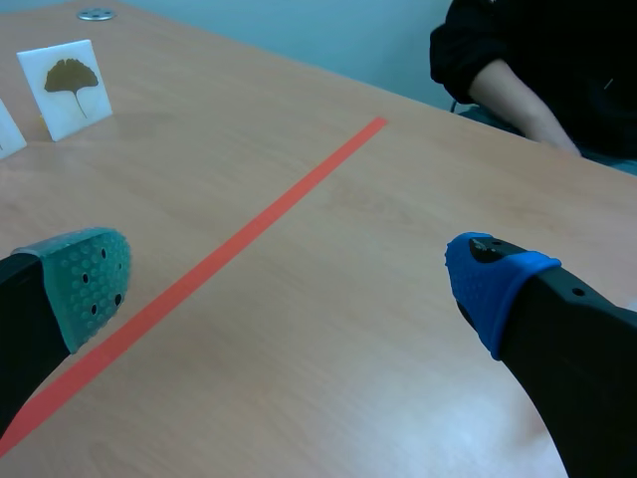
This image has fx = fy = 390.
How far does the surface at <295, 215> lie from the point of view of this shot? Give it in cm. 41.9
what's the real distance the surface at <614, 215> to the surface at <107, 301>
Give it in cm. 53.6
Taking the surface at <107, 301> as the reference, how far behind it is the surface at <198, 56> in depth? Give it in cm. 59.4
